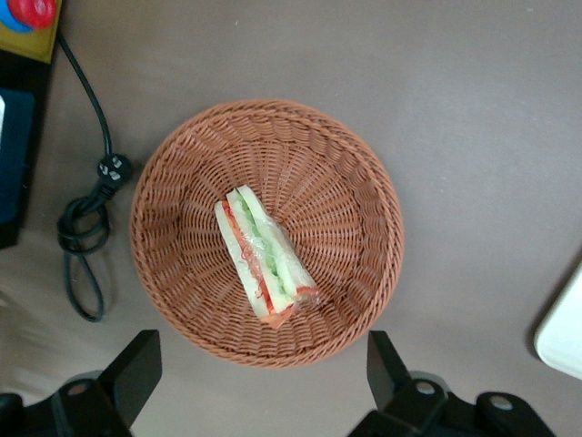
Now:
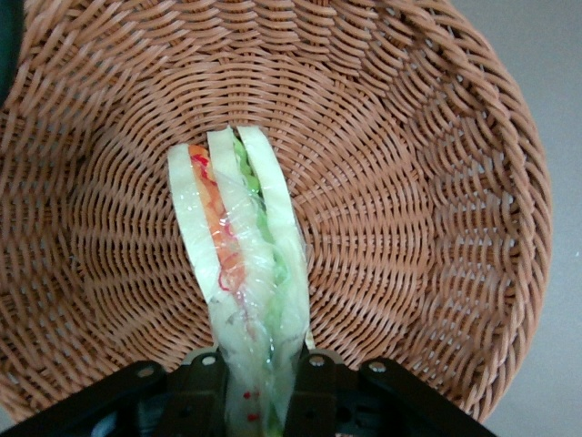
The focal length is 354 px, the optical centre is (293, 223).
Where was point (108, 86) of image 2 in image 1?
[180, 182]
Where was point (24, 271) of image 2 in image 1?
[171, 277]
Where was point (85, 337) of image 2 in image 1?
[205, 301]
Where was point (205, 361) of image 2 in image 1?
on the gripper
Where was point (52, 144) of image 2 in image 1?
[165, 217]
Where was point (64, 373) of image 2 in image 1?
[202, 318]
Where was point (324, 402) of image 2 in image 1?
on the gripper
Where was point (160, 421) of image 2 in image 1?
on the gripper
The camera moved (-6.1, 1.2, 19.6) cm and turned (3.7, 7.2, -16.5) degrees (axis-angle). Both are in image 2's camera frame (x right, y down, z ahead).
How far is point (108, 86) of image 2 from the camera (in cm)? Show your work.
Same point in image 1: (180, 182)
Lens distortion: small
Without the rotation = (180, 182) rotated by (-3.7, -7.2, 16.5) degrees = (144, 165)
Disparity in y = 165 - 86 = 79 px
Pixels from centre = 165 - 223 = -58 px
Depth = (focal length * move down - pixels from centre * move ahead) / disparity = (354 * 1.2 - (-58) * 19.6) / 79 = (424.8 - (-1136.8)) / 79 = 1561.6 / 79 = 19.8 cm
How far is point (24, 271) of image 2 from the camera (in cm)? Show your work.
Same point in image 1: (171, 277)
Lens distortion: small
Without the rotation = (171, 277) rotated by (-3.7, -7.2, 16.5) degrees = (103, 258)
Disparity in x = 103 - 24 = 79 px
Pixels from centre = 103 - 293 = -190 px
Depth = (focal length * move right - pixels from centre * move ahead) / disparity = (354 * (-6.1) - (-190) * 19.6) / 79 = (-2159.4 - (-3724)) / 79 = 1564.6 / 79 = 19.8 cm
